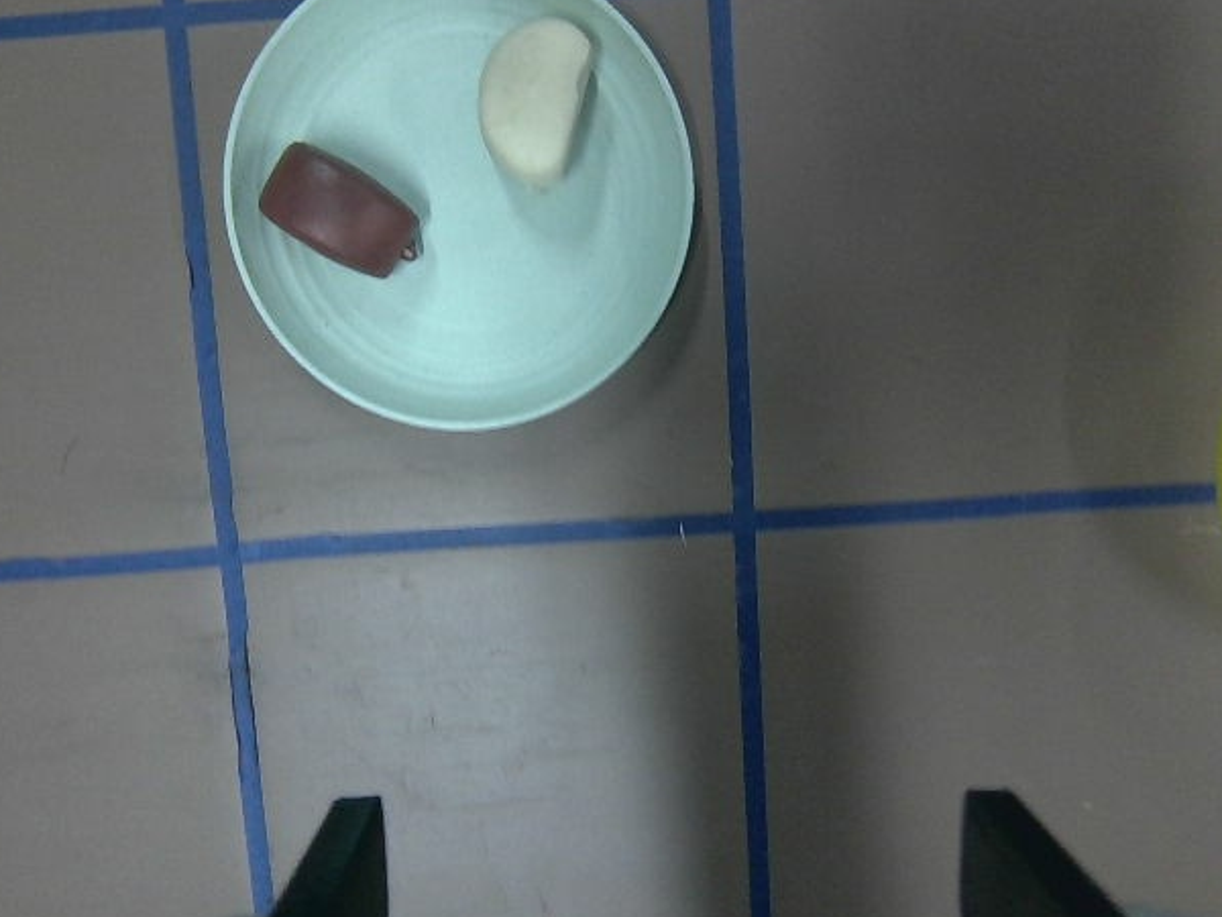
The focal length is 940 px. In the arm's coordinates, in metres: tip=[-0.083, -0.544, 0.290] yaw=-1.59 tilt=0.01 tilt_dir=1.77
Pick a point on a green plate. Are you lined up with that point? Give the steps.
Green plate: at (532, 294)
Spot straight below the gripper: (626, 534)
Offset right in the picture ≈ -0.042 m
Offset up in the picture ≈ 0.110 m
Picture right, in the arm's axes = (cos(yaw), sin(yaw)) = (cos(-1.59), sin(-1.59)) = (-0.019, -1.000)
Picture up, in the arm's axes = (-sin(yaw), cos(yaw)) = (1.000, -0.019)
Move = offset right · picture right + offset up · picture up = -0.042 · (-0.019, -1.000) + 0.110 · (1.000, -0.019) = (0.111, 0.040) m
New position = tip + move = (-0.083, -0.544) + (0.111, 0.040) = (0.028, -0.504) m
Distance to move = √(0.111² + 0.040²) = 0.118 m
Lined up (within 0.02 m)? 0.118 ≥ 0.02, so no
